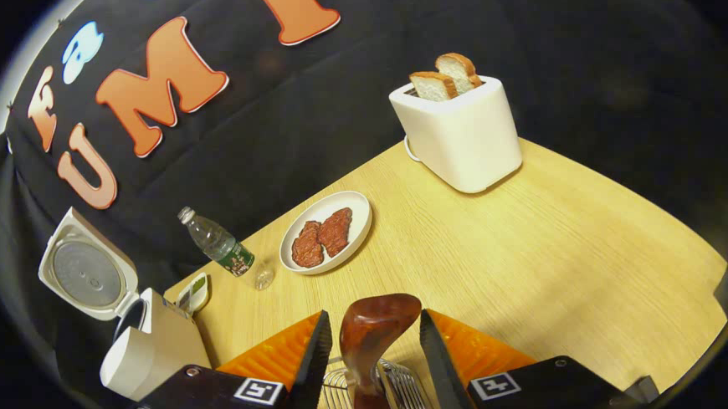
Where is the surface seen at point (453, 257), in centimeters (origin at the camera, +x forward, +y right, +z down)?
(30.6, 10.9, 7.3)

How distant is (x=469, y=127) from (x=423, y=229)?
0.171 metres

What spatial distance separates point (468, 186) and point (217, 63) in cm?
63.6

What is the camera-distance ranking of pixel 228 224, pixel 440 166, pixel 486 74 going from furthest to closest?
pixel 228 224 → pixel 486 74 → pixel 440 166

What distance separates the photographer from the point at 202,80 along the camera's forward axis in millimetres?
505

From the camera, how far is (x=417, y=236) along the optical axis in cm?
37.0

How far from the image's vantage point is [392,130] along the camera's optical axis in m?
0.697

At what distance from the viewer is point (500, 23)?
53.1 centimetres

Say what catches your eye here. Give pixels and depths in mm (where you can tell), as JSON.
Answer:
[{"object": "pale wooden table", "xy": [542, 258], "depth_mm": 231}, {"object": "dark brown wooden spoon", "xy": [373, 346], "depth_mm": 110}, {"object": "white toaster", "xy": [460, 133], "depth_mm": 300}, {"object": "round white plate", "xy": [326, 232], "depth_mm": 477}, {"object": "clear plastic bottle", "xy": [217, 246]}]

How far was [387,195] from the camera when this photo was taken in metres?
0.492

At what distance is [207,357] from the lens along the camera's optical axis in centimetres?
36.9

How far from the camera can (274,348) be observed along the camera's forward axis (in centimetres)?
10.0

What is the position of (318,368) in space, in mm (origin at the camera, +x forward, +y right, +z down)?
(100, -21, 85)

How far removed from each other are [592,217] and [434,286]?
8.27 inches

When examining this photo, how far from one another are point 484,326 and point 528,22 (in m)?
0.800

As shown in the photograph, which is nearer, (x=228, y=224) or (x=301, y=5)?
(x=301, y=5)

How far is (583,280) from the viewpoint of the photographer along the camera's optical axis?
0.599 ft

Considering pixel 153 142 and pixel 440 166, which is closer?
pixel 440 166
